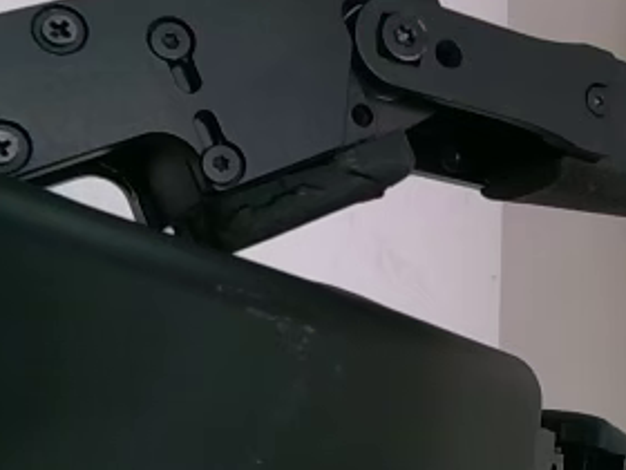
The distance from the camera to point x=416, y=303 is 61.3 cm.
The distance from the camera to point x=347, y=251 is 53.3 cm.
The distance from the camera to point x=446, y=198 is 68.3 cm.
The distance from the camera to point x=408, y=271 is 60.3 cm.
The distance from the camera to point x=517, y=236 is 105.6 cm.
